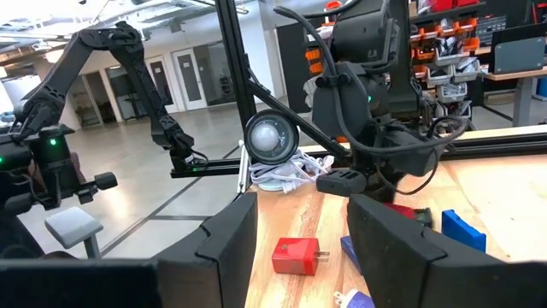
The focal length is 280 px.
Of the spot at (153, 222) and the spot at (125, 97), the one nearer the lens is the spot at (153, 222).
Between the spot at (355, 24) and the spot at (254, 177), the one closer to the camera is the spot at (355, 24).
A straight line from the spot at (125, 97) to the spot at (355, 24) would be 5.78 m long.
